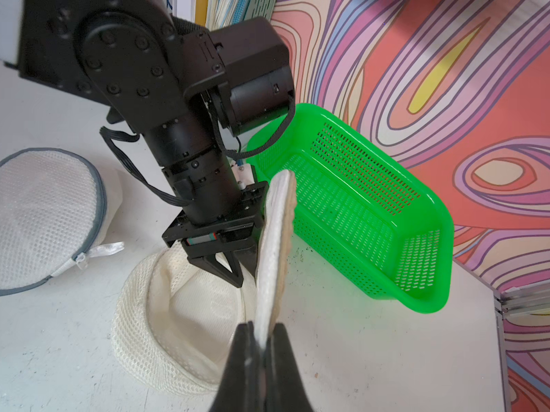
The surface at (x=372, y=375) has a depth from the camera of 36 centimeters.
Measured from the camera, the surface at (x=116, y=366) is 25 centimeters away.
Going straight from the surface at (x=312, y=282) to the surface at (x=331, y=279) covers 4 centimeters.
